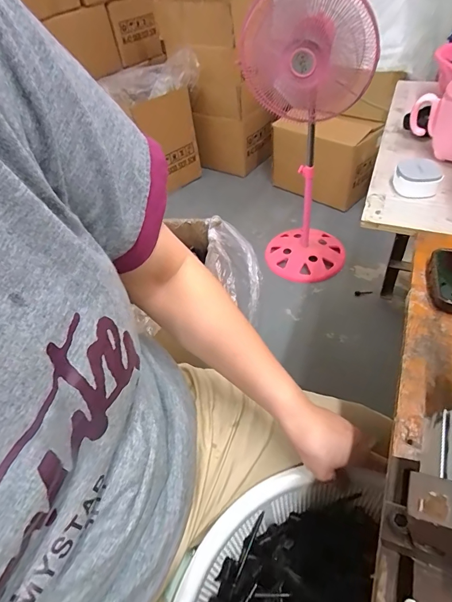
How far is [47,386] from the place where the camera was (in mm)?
168

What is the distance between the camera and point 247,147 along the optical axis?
175.2cm

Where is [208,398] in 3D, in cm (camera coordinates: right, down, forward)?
(-2.0, 11.2, 43.4)

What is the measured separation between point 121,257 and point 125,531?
0.587 ft

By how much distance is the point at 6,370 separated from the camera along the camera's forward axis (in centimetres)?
15.4

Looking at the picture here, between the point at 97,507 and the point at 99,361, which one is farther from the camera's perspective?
the point at 97,507

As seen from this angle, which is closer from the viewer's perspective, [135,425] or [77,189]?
[77,189]

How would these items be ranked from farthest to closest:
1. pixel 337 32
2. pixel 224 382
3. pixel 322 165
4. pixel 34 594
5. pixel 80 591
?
pixel 322 165, pixel 337 32, pixel 224 382, pixel 80 591, pixel 34 594

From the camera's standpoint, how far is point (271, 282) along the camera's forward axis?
136.5cm

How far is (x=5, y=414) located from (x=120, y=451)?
0.115 m

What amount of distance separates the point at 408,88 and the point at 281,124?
0.940 meters

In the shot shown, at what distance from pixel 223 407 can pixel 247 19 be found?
0.848m

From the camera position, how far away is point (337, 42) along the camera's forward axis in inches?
35.99

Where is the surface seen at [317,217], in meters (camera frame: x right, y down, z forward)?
(0.406, -0.369, 1.601)

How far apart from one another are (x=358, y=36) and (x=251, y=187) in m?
0.998

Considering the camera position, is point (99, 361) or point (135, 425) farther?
point (135, 425)

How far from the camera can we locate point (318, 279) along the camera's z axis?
4.346ft

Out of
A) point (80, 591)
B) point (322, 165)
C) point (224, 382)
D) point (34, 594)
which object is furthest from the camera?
point (322, 165)

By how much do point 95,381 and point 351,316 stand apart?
111.0 cm

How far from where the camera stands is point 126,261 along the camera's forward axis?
0.269 metres

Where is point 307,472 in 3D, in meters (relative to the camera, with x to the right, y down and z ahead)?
(0.093, 0.195, 0.425)

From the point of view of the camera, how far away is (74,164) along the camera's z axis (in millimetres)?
204

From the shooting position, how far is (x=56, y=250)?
0.179 m
